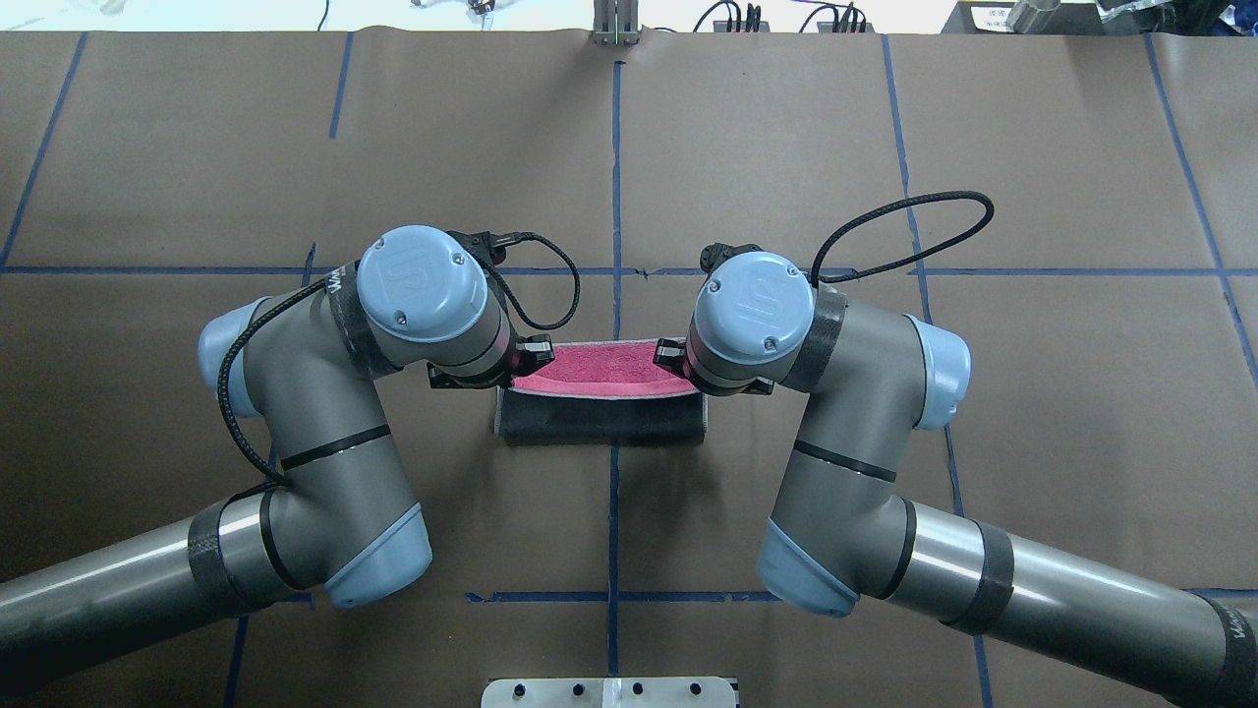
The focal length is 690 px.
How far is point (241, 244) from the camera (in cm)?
90.4
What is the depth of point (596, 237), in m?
0.915
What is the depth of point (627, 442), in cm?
81.7
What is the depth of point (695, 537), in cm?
78.1
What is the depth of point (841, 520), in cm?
47.1
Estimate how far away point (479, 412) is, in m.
0.828
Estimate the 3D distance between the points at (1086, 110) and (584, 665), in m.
1.011
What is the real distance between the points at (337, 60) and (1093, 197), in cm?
109.3
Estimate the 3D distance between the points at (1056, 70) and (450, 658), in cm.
114.9
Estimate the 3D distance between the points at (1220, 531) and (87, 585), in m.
1.085
